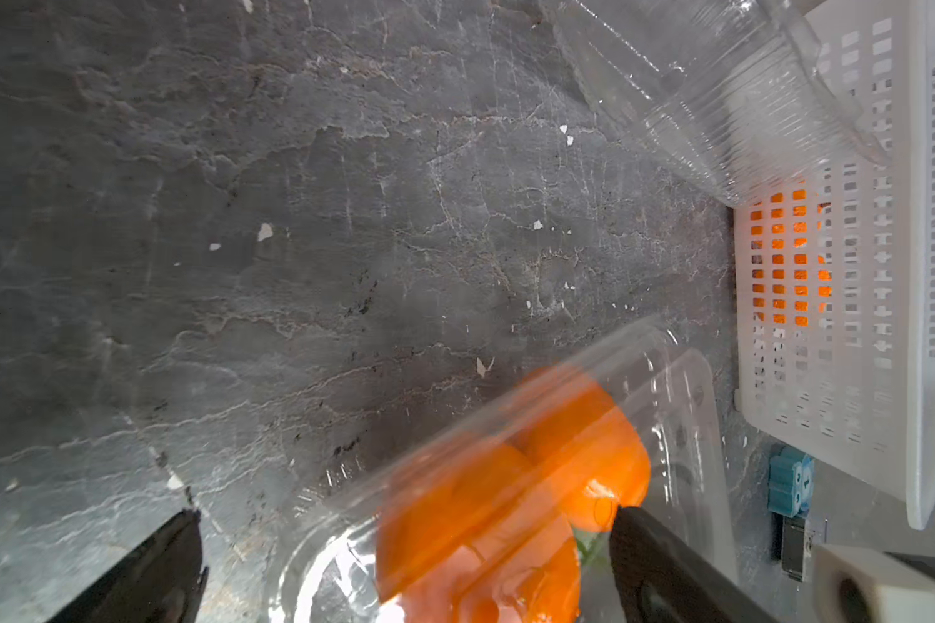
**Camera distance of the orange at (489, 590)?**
Around 11 cm.

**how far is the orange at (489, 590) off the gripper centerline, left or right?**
Around 2 cm right.

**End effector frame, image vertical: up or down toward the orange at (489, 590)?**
It's down.

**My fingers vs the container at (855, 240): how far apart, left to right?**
Roughly 28 cm right.

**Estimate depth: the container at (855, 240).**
It's roughly 26 cm from the lens.

